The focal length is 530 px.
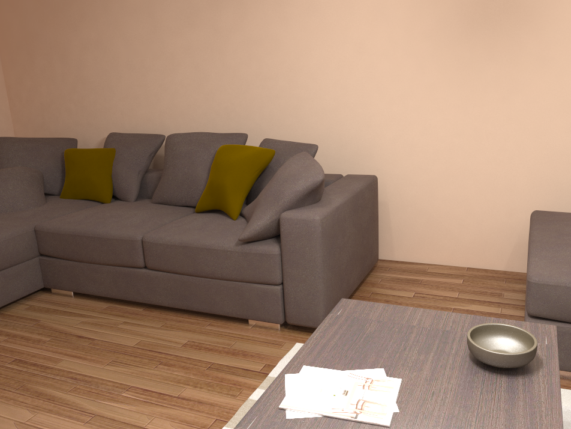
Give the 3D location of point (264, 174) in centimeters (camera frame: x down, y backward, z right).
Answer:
(-29, -388, -15)

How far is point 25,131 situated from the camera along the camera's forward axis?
5.79m

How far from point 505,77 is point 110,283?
3.13 metres

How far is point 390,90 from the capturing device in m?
4.05

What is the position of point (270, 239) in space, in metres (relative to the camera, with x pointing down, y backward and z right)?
(0.15, -3.29, -0.09)

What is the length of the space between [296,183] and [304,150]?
68 centimetres

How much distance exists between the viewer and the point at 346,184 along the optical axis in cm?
374

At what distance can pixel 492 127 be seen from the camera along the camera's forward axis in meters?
3.82

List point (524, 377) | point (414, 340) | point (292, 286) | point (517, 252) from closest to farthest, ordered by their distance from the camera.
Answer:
point (524, 377) → point (414, 340) → point (292, 286) → point (517, 252)

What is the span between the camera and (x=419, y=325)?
2.07 metres

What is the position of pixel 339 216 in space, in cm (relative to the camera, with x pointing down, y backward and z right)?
(1, -327, 33)

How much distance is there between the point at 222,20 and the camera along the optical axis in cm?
449

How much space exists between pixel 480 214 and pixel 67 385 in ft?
9.90

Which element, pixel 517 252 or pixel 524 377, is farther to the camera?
pixel 517 252

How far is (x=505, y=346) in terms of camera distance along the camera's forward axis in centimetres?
184

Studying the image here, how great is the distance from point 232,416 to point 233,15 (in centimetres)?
325

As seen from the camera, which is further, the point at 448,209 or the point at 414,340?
the point at 448,209

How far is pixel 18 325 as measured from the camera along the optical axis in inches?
141

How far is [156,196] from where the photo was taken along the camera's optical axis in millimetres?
4379

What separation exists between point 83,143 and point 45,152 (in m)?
0.64

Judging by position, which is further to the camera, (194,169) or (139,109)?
(139,109)

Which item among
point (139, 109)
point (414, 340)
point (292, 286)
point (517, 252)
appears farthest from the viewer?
point (139, 109)

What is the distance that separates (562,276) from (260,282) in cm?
165
